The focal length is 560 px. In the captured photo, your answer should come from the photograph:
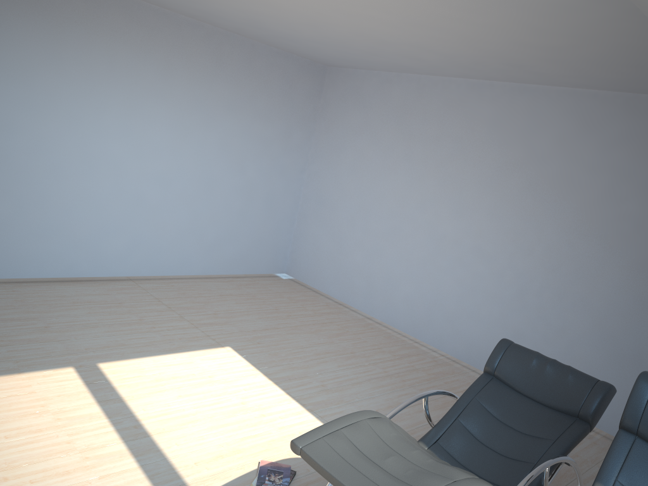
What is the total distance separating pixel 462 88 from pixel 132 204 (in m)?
3.79

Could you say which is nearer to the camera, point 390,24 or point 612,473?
point 612,473

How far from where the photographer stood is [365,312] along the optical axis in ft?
22.7

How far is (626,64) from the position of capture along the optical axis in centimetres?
392

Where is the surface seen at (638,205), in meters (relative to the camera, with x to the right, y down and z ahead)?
(2.69, -0.32, 4.79)

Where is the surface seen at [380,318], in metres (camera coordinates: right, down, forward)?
(0.67, 0.91, 6.75)

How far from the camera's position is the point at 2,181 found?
17.0 feet

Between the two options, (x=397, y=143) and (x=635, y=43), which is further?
(x=397, y=143)

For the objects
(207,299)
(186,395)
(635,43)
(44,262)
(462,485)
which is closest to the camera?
(462,485)

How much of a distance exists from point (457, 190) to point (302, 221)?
8.09 ft

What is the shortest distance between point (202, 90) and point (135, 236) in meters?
1.81

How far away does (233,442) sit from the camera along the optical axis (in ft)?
11.8

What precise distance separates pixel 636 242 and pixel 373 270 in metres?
2.92

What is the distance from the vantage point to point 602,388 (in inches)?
130

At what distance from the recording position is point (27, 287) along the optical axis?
5.45 metres

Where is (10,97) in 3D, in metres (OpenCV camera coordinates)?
(-2.82, -1.31, 5.04)

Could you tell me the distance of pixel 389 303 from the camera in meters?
6.65

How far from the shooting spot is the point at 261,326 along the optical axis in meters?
5.78

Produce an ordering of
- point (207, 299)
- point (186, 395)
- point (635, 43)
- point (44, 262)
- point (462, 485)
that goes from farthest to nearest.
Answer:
point (207, 299)
point (44, 262)
point (186, 395)
point (635, 43)
point (462, 485)

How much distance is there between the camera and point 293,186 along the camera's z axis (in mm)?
7645

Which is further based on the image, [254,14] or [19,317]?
[254,14]

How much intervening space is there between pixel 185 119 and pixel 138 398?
3446 millimetres

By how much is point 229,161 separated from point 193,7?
76.8 inches
